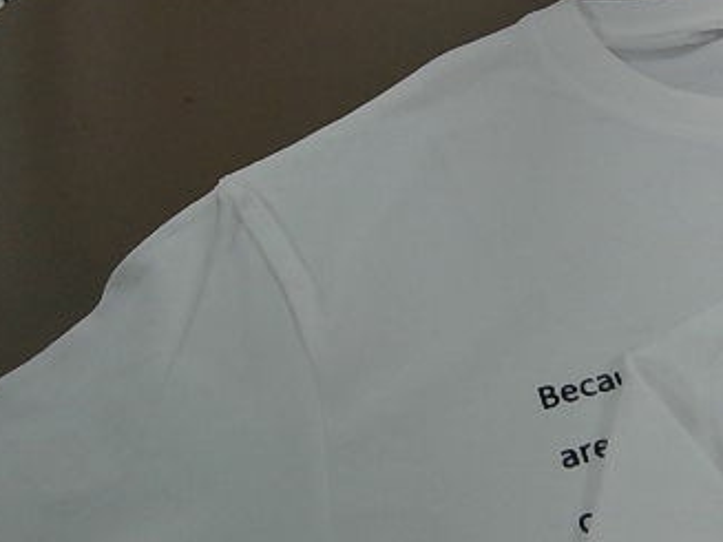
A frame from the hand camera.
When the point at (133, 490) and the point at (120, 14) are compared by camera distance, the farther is the point at (120, 14).
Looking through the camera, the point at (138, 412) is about 0.389m away.
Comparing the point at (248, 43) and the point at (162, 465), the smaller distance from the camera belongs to the point at (162, 465).
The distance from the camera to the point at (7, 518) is 0.373m.
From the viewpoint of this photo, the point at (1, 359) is 0.421m away.
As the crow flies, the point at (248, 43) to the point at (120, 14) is 0.084m.
